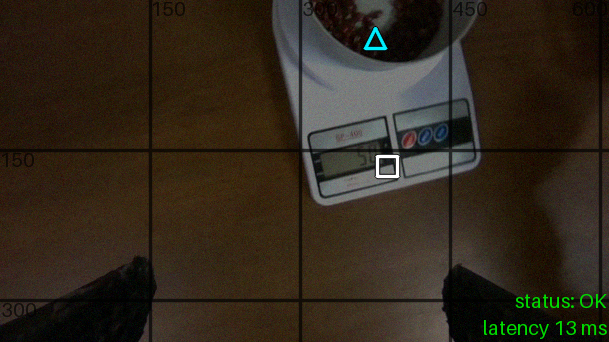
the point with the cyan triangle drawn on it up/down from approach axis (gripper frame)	Up: 0.060 m
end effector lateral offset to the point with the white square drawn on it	Right: 0.070 m
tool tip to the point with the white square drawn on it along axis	0.167 m
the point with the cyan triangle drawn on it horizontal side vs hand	Right
